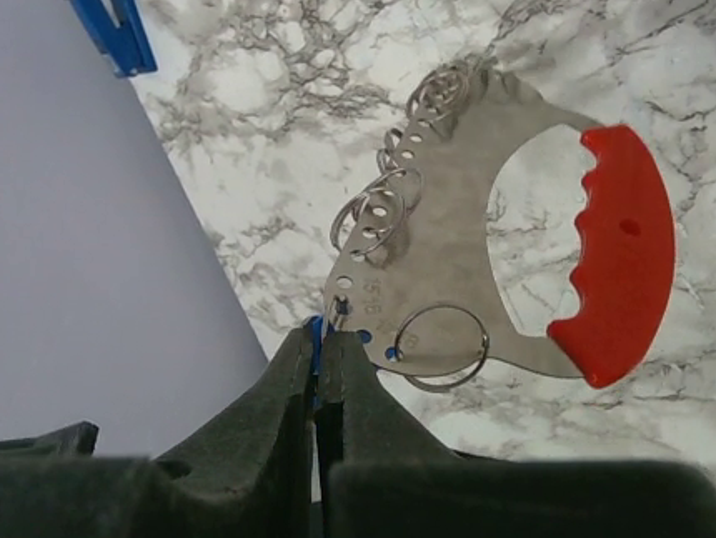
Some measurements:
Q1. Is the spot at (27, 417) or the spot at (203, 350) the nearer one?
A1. the spot at (27, 417)

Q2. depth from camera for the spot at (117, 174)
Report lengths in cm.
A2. ~70.7 cm

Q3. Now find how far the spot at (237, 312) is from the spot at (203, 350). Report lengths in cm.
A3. ~5.9 cm

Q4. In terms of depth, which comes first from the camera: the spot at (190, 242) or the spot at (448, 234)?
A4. the spot at (448, 234)

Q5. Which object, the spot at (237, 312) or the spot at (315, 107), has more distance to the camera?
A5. the spot at (237, 312)

